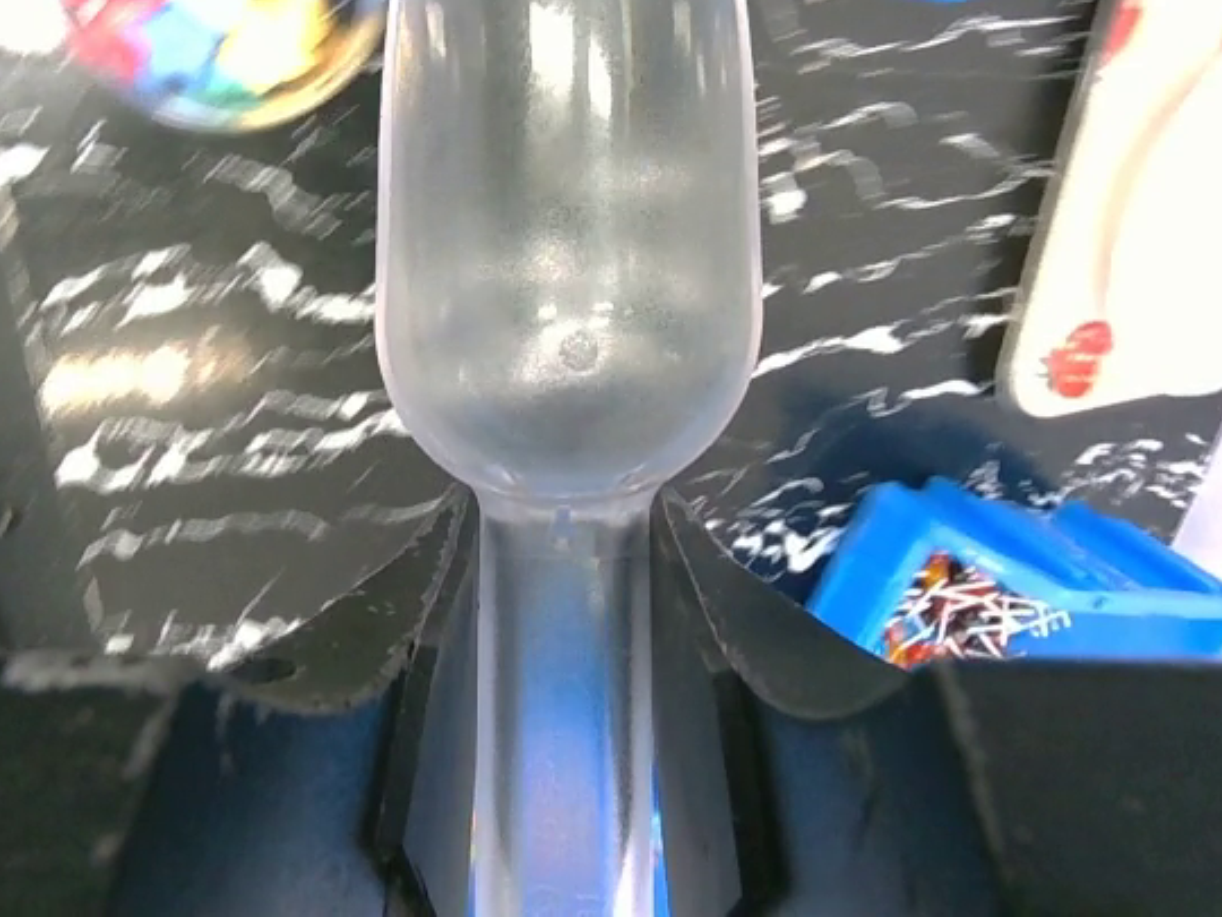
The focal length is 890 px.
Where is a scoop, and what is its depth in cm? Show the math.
Location: (571, 272)
Edge pixels: (383, 373), (747, 373)
Apparent size = 747 - 383 = 364 px
Actual size ≈ 5.5 cm
Distance = focal length × actual size / apparent size = 890 × 5.5 / 364 = 13.4 cm
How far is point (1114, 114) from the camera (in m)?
0.43
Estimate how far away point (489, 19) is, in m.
0.13
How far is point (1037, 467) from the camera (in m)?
0.55
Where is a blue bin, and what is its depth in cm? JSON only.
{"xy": [1069, 583], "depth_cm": 41.3}
